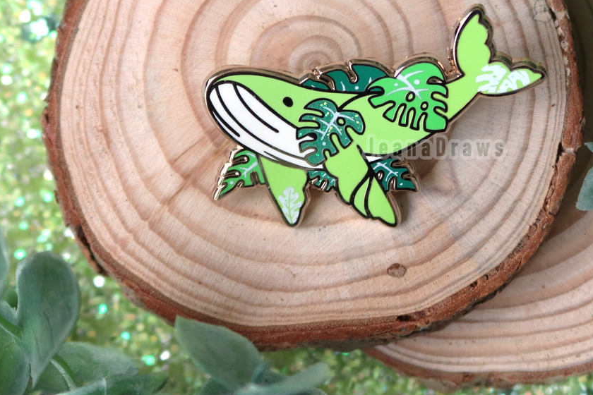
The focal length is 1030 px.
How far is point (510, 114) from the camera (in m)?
0.175
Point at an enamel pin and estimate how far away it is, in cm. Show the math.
Position in the image: (351, 121)
Endpoints: (226, 163), (543, 68)
Span in pixels = sqrt((543 - 226)^2 + (163 - 68)^2) = 331 px
Real span ≈ 5.6 cm
Depth = focal length * real span / span in pixels = 1030 * 5.6 / 331 = 17.4 cm
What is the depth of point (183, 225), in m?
0.176
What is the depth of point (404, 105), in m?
0.174
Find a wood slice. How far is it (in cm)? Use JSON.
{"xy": [302, 10], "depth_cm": 17.7}
